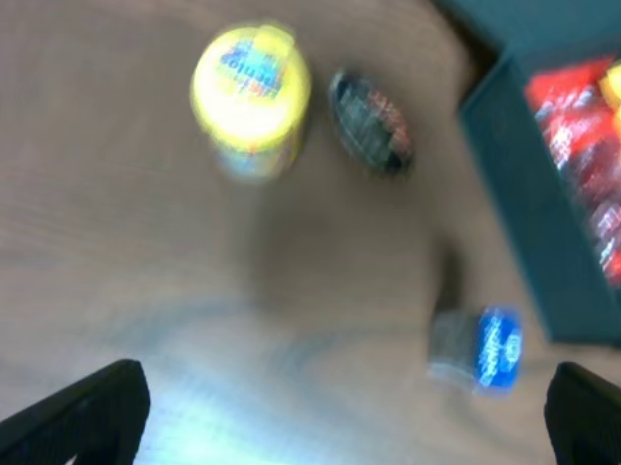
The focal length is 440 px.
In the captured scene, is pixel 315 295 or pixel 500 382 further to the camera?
pixel 315 295

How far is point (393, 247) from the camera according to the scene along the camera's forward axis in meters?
0.295

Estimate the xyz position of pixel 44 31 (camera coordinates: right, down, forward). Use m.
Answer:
(-0.178, -0.136, 0.305)

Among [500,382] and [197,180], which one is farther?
[197,180]

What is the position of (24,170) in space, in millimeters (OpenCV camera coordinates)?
(-179, -39, 286)

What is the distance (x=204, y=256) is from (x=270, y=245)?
0.042 m

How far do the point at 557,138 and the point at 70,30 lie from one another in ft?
1.120

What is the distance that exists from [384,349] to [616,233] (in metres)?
0.168

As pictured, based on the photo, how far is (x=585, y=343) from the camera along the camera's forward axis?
26.7cm

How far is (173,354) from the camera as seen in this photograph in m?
0.273

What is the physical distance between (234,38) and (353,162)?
122 mm

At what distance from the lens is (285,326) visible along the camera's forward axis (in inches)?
11.05

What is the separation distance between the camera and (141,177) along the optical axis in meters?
0.291

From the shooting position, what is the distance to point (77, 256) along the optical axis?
0.915 ft

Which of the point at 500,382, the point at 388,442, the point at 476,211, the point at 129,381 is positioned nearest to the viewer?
the point at 129,381

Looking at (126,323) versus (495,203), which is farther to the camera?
(495,203)

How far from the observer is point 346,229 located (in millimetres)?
295

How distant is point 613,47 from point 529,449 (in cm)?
27.9

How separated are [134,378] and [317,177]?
0.721ft

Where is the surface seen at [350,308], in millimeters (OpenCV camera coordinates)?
(27, 50, 286)

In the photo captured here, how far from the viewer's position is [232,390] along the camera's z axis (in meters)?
0.271

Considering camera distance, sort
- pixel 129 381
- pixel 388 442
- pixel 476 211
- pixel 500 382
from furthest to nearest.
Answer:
1. pixel 476 211
2. pixel 388 442
3. pixel 500 382
4. pixel 129 381

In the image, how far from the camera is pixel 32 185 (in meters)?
0.285
